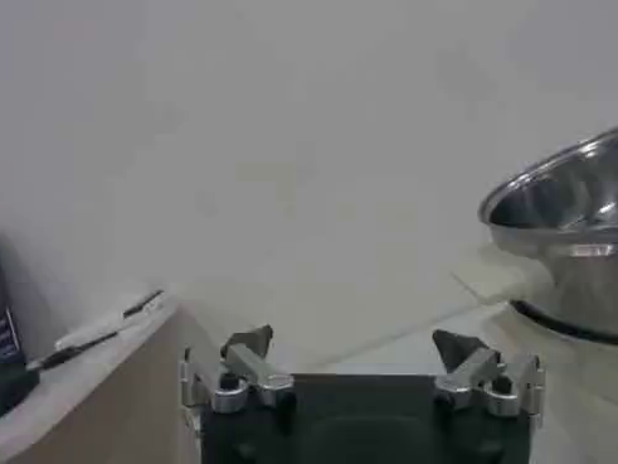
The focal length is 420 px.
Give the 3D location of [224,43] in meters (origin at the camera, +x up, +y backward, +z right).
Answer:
(0.285, -0.635, -0.127)

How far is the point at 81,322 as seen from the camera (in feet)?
2.540

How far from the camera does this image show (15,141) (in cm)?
72.0

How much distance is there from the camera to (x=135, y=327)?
616 mm

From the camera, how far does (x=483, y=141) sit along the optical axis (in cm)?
60.7

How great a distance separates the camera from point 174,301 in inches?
28.66

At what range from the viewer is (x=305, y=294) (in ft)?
2.310

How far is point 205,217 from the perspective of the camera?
70.0 centimetres

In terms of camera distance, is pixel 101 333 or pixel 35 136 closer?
pixel 101 333

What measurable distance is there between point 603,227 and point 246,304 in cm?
59.6

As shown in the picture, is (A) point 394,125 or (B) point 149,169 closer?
(A) point 394,125

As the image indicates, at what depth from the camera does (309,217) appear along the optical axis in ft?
2.211

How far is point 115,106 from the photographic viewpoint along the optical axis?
0.682 m

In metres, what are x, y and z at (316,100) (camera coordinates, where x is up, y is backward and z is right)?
(0.200, -0.632, 0.012)

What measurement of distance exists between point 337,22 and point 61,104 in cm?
46.4

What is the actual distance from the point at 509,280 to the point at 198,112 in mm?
551

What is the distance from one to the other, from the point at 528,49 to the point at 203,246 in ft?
1.910

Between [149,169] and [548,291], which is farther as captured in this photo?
[149,169]

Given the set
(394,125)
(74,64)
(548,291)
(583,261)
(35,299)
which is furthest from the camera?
(35,299)

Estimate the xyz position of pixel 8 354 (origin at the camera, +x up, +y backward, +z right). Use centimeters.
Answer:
(-20.0, -70.3, -48.9)

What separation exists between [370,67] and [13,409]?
2.070 ft

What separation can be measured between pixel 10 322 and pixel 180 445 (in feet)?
1.216

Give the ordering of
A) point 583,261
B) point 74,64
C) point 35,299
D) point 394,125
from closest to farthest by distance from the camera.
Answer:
point 583,261, point 394,125, point 74,64, point 35,299
